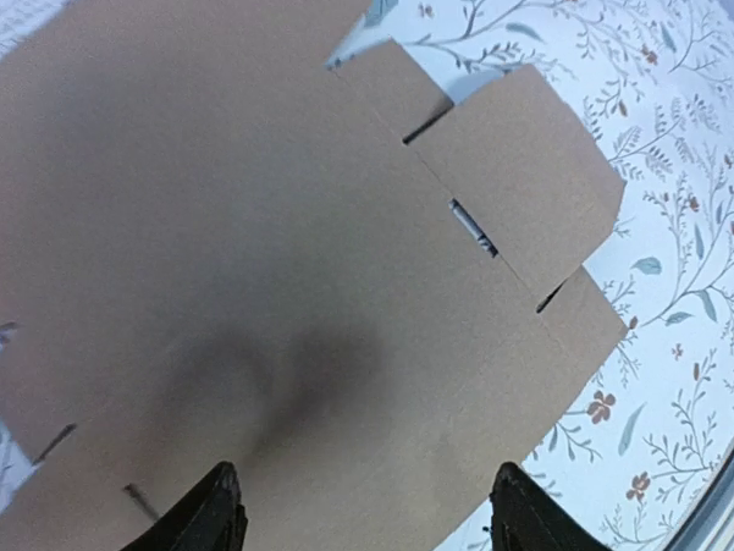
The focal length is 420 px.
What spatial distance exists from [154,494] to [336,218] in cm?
13.7

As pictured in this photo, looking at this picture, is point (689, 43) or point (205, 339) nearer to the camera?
point (205, 339)

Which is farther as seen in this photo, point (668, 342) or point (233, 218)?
point (668, 342)

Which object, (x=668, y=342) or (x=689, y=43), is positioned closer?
(x=668, y=342)

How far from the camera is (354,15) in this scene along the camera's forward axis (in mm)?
183

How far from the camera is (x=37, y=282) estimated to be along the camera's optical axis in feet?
0.455

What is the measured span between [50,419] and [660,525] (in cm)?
32.8

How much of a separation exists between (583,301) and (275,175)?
0.504 ft

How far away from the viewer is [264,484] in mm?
147

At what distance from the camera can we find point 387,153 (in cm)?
17.5

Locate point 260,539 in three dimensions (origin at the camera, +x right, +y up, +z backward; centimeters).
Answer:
(-4.3, -10.7, -14.3)

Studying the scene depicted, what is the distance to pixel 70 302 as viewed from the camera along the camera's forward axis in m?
0.141

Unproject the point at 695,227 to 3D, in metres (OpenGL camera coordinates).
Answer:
(0.213, 0.030, -0.211)

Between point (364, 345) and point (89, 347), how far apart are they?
0.113m

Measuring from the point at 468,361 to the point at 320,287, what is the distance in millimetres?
69

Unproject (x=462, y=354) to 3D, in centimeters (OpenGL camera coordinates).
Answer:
(4.0, -3.3, -16.9)

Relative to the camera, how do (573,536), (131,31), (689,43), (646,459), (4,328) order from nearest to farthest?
(573,536) < (4,328) < (131,31) < (646,459) < (689,43)

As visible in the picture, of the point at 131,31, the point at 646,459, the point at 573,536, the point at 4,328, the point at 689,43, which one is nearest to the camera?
the point at 573,536

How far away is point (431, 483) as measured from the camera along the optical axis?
0.520 feet

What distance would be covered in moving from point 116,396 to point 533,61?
26.3 cm

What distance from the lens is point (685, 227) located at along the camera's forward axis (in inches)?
8.21

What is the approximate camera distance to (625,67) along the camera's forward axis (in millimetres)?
219

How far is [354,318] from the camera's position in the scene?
0.163 metres
